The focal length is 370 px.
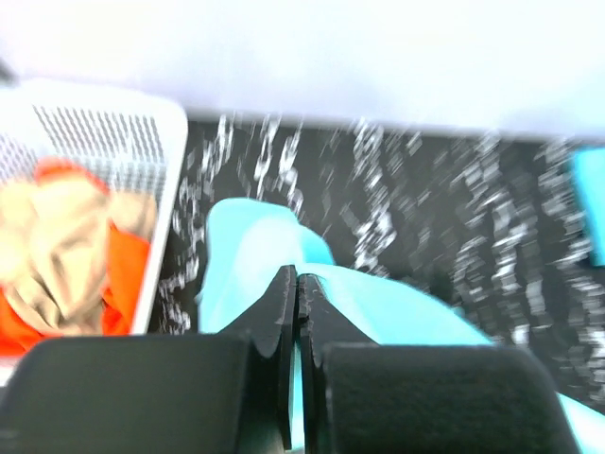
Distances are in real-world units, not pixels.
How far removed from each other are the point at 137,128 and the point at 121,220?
144 millimetres

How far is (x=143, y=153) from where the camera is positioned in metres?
0.543

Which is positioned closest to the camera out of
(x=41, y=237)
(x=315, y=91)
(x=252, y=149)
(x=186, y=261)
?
(x=41, y=237)

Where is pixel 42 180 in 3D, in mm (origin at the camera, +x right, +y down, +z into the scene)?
(-360, -69, 501)

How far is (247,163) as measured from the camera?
0.586m

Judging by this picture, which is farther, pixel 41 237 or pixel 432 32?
pixel 432 32

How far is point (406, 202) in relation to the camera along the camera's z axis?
587 mm

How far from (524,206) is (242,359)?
0.679 m

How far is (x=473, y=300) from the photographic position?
21.18 inches

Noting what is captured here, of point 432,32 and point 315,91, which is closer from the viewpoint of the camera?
point 432,32

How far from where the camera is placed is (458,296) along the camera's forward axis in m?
0.538

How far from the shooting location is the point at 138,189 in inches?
21.31

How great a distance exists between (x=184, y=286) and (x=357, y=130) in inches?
14.84

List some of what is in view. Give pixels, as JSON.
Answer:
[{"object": "cloth", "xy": [255, 255]}]

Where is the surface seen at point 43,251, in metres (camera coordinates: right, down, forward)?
(-0.293, 0.023, 0.411)

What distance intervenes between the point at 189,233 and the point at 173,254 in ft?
0.126

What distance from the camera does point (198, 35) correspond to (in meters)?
0.463

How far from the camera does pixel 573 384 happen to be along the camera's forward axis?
19.94 inches
